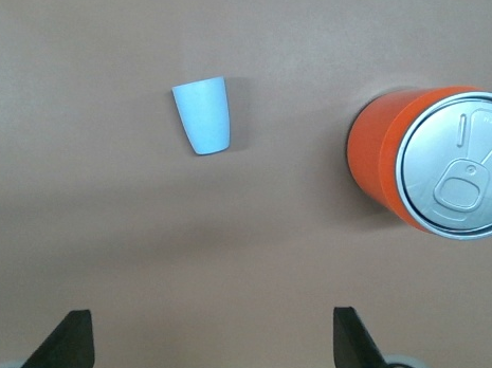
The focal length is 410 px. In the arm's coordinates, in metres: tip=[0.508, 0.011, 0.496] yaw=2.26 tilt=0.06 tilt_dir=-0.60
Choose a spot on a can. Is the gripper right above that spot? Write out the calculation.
Can: at (453, 158)
Spot straight below the gripper: (250, 160)
Error right in the picture: about 0.230 m
Error up in the picture: about 0.027 m
Picture right, in the arm's axes = (cos(yaw), sin(yaw)) = (cos(2.26), sin(2.26)) = (-0.636, 0.772)
Picture up, in the arm's axes = (-sin(yaw), cos(yaw)) = (-0.772, -0.636)
Move = error right * picture right + error up * picture up = 0.230 * (-0.636, 0.772) + 0.027 * (-0.772, -0.636) = (-0.167, 0.160) m
New position = tip + move = (0.508, 0.011) + (-0.167, 0.160) = (0.341, 0.171) m
Distance to move = sqrt((-0.167)^2 + 0.160^2) = 0.231 m
Lined up (within 0.02 m)? 0.231 >= 0.02, so no
